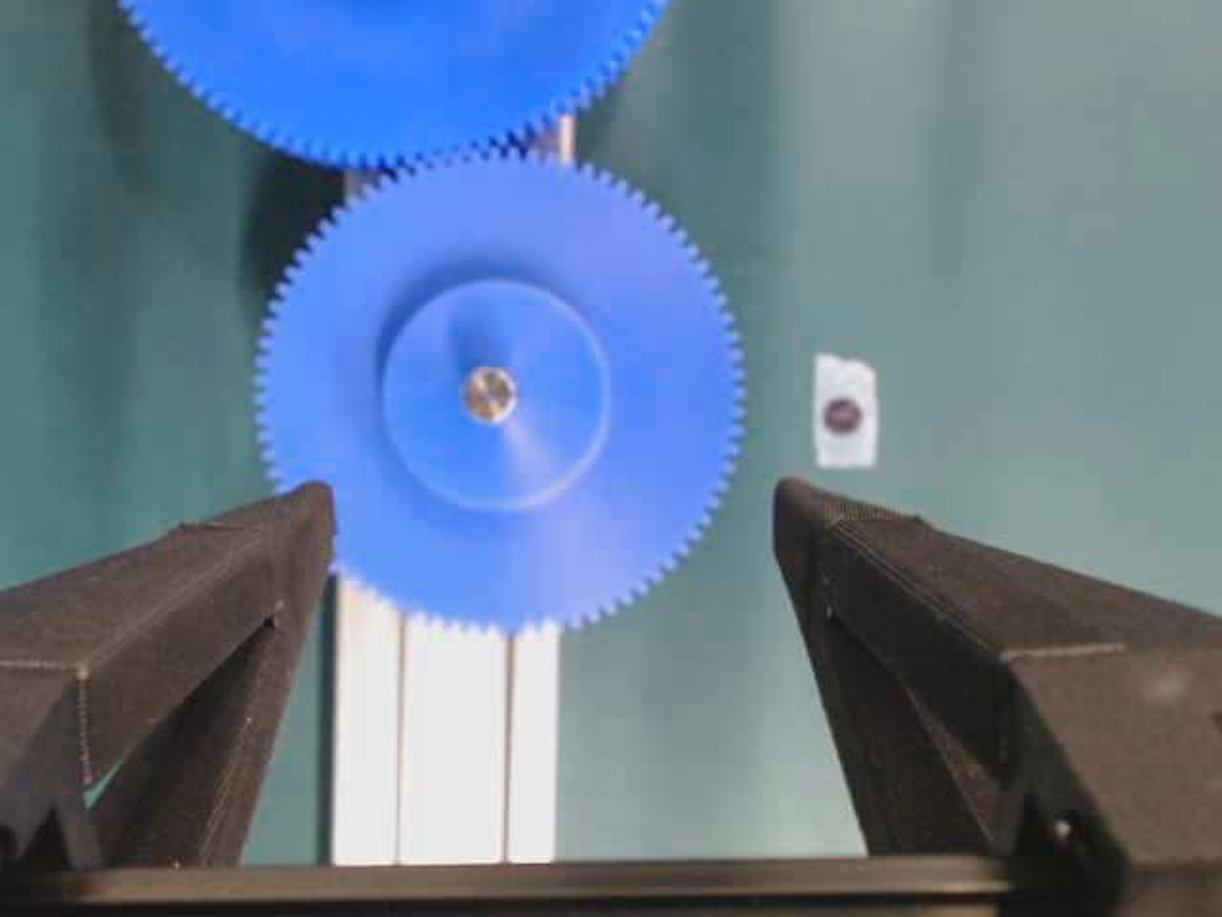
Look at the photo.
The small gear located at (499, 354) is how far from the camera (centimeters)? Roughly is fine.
29
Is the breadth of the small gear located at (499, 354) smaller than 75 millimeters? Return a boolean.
False
